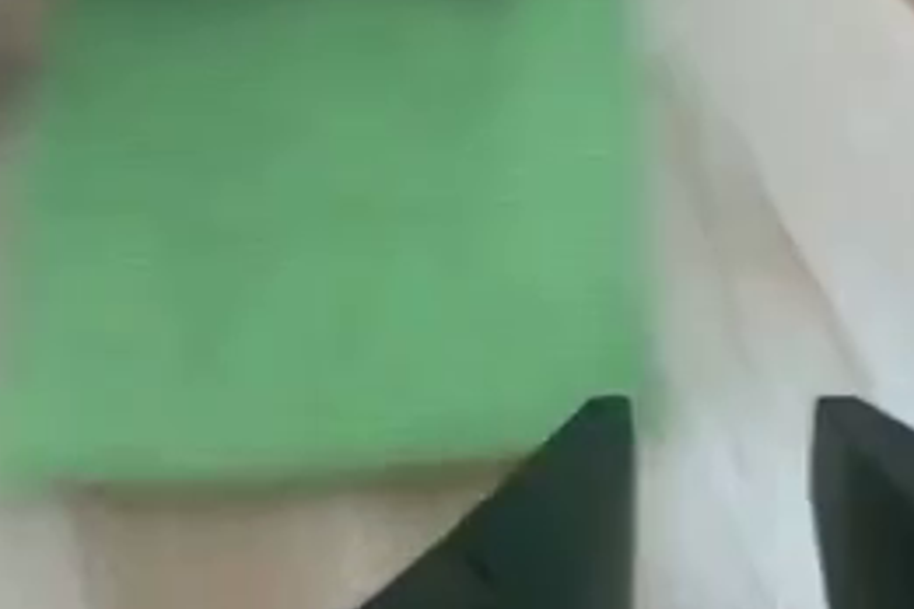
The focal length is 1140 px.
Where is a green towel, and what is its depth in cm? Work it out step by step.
Pixel: (316, 292)
Edges: (33, 96), (635, 78)
Size in the image = √((635 - 33)² + (96 - 78)²) = 602 px
Physical size ≈ 11.6 cm
Depth = focal length × physical size / size in the image = 1140 × 11.6 / 602 = 22.0 cm
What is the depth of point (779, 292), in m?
0.200
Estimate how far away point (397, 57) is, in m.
0.221
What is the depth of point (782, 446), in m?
0.188
